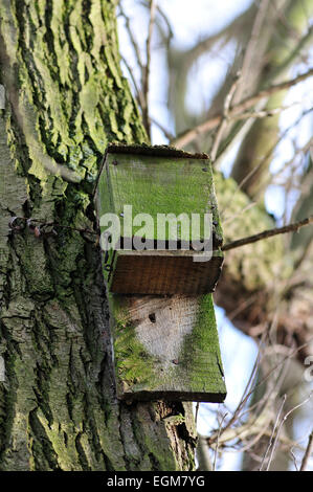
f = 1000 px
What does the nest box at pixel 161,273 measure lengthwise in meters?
About 0.34 m
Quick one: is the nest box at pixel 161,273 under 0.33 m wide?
Yes
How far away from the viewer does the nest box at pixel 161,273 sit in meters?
About 1.33 m
